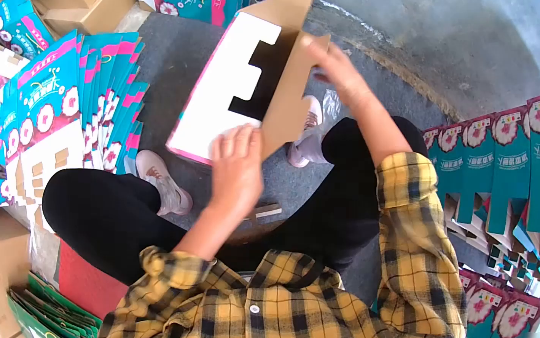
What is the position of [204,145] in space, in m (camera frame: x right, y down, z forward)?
(-0.107, -0.039, 0.370)

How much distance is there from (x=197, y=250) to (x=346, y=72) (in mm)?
326

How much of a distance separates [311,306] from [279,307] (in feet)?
0.133

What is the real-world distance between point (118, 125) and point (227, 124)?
480 millimetres

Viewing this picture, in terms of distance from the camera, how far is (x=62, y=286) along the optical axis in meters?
0.581

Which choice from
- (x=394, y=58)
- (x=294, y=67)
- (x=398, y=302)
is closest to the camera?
(x=398, y=302)

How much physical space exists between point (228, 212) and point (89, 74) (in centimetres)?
63.3

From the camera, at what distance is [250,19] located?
16.35 inches

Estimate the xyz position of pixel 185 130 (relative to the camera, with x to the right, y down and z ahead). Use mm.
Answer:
(-141, -65, 369)

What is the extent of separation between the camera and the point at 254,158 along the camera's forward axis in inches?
13.56

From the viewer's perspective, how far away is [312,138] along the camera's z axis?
60.3 cm

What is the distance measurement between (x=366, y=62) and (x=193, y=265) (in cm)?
95.5

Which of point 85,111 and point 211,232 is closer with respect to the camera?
point 211,232

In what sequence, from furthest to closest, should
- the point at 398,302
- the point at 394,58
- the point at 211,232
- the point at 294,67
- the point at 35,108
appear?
the point at 394,58 > the point at 35,108 > the point at 294,67 > the point at 211,232 > the point at 398,302

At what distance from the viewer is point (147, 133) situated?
2.324 ft

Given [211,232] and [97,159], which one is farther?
[97,159]

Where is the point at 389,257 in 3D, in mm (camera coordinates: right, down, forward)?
(155, 109, 254)

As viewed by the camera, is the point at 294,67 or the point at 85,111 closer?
the point at 294,67

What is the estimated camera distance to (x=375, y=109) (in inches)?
11.30

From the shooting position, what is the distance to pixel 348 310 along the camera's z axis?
0.800 feet

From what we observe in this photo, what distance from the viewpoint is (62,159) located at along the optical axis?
18.97 inches

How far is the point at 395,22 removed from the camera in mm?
614

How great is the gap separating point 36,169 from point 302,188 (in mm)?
902
